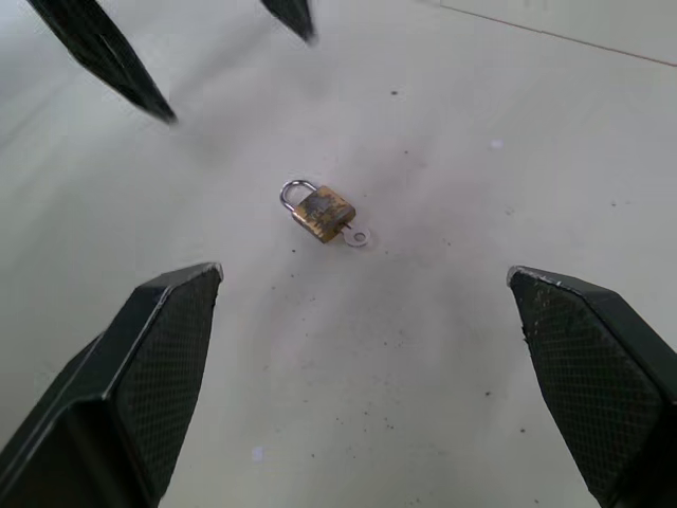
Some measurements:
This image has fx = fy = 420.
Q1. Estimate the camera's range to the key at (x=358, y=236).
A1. Around 19.9 cm

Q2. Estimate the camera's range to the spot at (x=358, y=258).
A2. Around 19.3 cm

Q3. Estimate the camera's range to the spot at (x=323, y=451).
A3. Around 14.7 cm

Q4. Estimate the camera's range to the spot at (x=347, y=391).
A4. Around 16.0 cm

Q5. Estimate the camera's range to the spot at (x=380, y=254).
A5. Around 19.1 cm

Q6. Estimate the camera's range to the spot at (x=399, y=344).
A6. Around 16.5 cm

